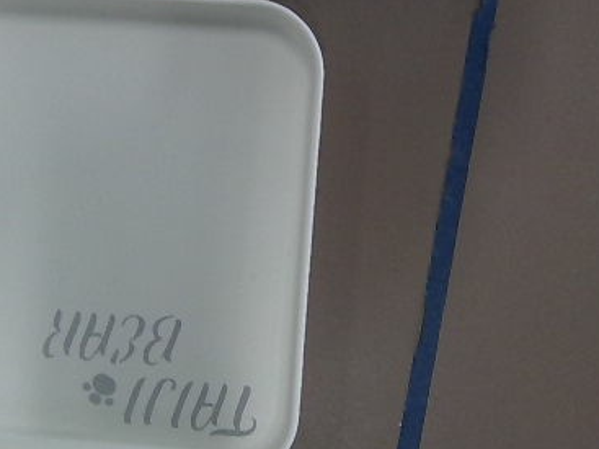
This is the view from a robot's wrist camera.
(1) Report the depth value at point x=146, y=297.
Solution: Approximately 35.8 centimeters
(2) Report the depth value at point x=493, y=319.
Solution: Approximately 36.2 centimeters
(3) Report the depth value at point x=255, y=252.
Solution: Approximately 35.6 centimeters
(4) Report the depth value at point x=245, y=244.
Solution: Approximately 35.6 centimeters
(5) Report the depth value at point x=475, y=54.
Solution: Approximately 35.2 centimeters
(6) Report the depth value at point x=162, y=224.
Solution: Approximately 35.5 centimeters
